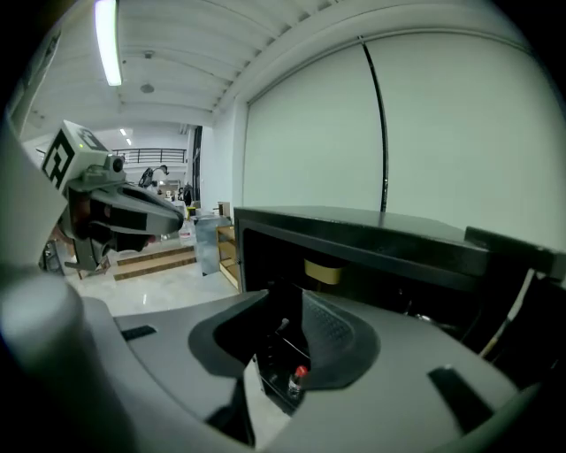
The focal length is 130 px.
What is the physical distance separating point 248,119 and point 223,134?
57.6 centimetres

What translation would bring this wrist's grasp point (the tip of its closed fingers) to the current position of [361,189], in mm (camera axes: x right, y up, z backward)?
(565, 335, -778)

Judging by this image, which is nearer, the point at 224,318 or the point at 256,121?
the point at 224,318

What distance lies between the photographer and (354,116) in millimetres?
789

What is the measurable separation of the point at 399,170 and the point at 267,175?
1.360 m

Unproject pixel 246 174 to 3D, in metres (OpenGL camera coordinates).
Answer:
(-0.599, 0.827, -1.942)

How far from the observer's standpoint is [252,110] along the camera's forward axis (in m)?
1.671

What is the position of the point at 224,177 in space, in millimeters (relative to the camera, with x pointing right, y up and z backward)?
(-1046, 875, -2104)

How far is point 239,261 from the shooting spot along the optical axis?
0.270 m

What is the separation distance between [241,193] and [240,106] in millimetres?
1464

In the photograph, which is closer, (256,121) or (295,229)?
(295,229)

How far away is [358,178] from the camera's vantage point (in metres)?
0.883

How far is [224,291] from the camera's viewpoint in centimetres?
149.2

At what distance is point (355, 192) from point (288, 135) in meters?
0.936

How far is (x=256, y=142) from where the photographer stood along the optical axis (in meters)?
1.666

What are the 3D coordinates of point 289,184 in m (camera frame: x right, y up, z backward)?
(0.048, 0.458, -1.360)

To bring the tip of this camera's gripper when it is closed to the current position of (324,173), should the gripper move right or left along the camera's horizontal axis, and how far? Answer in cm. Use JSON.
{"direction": "right", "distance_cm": 34.0}

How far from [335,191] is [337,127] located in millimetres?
540

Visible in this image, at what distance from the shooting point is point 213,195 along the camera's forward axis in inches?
103.22

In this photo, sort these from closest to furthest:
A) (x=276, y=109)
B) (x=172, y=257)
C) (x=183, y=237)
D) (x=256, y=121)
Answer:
(x=276, y=109), (x=256, y=121), (x=172, y=257), (x=183, y=237)

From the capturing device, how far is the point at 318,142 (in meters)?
1.050

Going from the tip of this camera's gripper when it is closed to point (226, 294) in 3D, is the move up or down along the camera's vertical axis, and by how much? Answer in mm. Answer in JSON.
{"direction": "down", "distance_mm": 741}

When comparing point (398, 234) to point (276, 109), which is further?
point (276, 109)

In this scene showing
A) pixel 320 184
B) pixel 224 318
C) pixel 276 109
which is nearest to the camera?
pixel 224 318

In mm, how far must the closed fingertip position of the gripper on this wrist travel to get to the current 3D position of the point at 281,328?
378

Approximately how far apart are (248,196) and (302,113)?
1.307 metres

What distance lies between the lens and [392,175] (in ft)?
2.315
